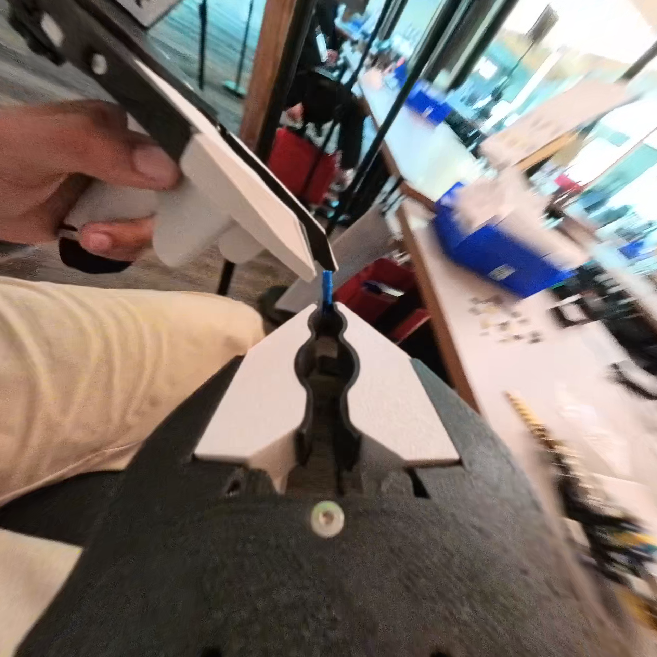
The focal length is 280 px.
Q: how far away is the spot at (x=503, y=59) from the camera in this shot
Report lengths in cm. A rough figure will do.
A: Roughly 427 centimeters.
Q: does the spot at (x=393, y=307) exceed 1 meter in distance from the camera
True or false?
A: True
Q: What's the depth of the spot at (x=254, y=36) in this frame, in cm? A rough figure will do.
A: Approximately 343 centimeters.
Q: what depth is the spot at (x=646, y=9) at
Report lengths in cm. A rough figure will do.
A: It's about 410 centimeters away.
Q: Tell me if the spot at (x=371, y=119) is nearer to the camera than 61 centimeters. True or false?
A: False
